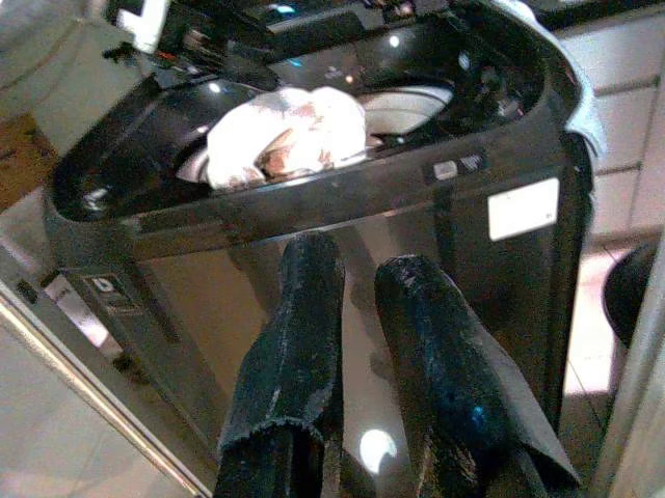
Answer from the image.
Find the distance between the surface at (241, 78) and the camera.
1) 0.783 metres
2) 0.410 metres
2) 0.410 metres
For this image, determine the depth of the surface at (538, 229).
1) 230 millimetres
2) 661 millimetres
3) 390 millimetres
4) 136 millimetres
3) 390 millimetres
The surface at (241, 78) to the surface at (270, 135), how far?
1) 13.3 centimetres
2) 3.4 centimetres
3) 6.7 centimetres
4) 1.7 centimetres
3) 6.7 centimetres
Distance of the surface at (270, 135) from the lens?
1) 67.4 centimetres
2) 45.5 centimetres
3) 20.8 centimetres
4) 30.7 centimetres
2) 45.5 centimetres
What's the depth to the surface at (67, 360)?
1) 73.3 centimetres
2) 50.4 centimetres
2) 50.4 centimetres
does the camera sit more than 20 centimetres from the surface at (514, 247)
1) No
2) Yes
2) Yes
